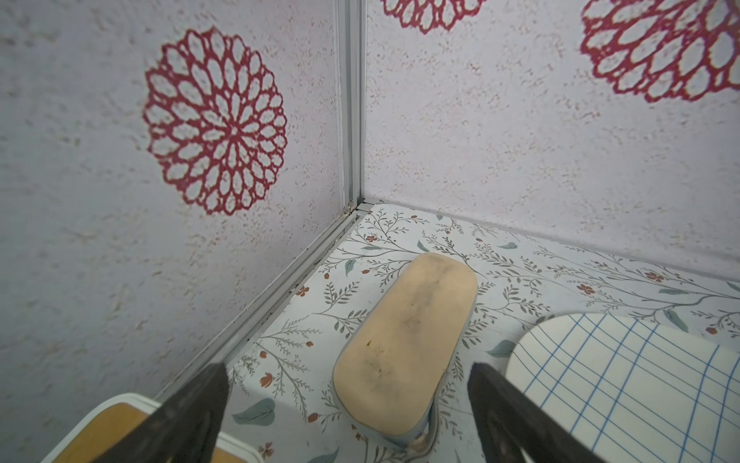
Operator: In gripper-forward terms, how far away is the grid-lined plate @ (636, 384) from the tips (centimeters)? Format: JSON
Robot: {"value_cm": 7.0}
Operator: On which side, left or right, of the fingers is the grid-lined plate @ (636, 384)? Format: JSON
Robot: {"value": "right"}
